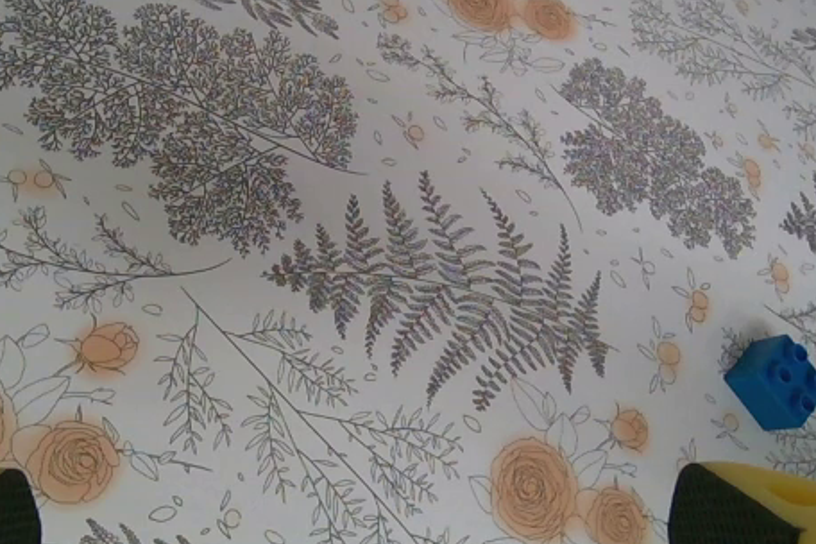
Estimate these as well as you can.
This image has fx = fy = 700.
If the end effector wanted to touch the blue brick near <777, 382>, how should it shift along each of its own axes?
19.6 cm right, 12.3 cm down and 18.7 cm forward
